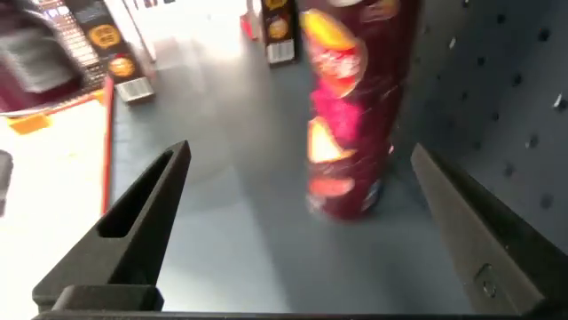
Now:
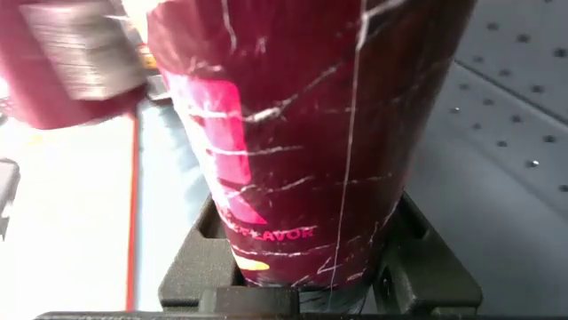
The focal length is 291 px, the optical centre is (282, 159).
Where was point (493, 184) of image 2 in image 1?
hidden
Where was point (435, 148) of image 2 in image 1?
hidden
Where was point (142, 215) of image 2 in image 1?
[119, 188]
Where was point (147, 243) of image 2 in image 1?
hidden
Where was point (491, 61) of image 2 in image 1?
hidden
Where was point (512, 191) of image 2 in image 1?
hidden
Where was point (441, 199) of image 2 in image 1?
hidden
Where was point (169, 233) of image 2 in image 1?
hidden
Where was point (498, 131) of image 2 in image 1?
hidden
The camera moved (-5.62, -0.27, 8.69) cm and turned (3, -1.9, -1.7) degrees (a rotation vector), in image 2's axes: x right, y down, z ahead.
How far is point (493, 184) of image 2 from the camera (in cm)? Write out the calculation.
Match in image 1: hidden, so can't triangulate
Estimated depth ≈ 21.5 cm
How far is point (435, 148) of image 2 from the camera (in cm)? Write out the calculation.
Match in image 1: hidden, so can't triangulate
Estimated depth ≈ 24.7 cm
